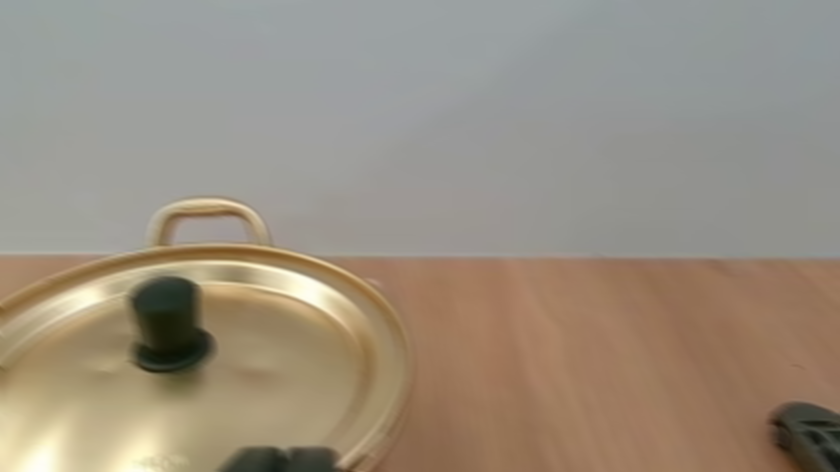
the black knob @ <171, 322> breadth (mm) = 20
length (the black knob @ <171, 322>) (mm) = 32
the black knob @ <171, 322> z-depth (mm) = 256
